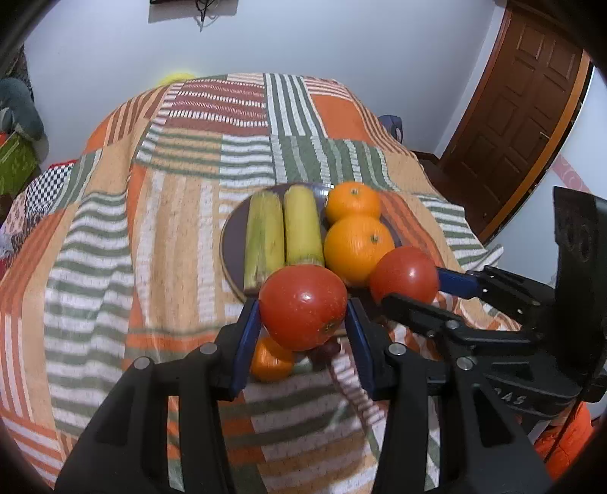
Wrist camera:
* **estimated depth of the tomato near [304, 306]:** 3.9 in
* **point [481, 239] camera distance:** 41.2 in
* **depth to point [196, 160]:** 10.8 in
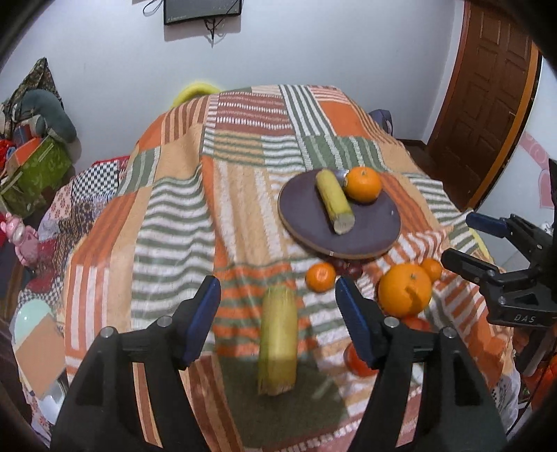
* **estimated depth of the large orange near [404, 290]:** 7.6 in
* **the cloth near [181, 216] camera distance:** 12.0 in
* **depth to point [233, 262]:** 9.5 in
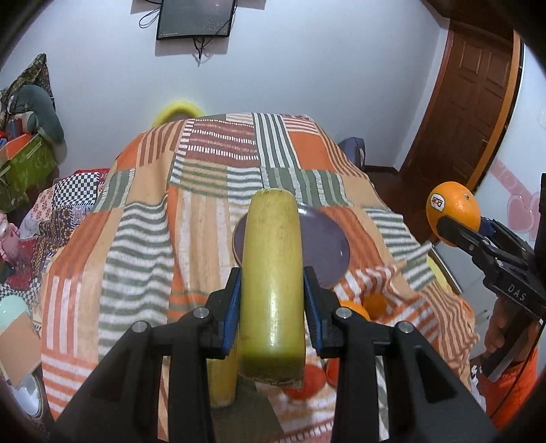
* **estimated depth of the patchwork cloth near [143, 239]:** 11.9 in
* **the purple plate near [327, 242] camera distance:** 14.0 in
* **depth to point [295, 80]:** 44.3 in
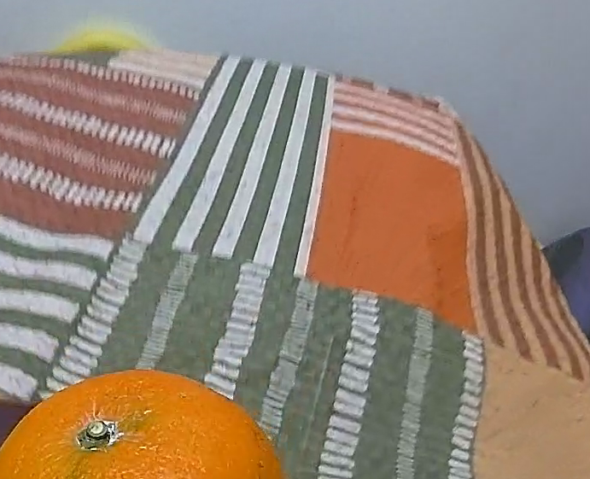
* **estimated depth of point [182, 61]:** 18.1 in
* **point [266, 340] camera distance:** 10.3 in
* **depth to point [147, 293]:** 10.7 in
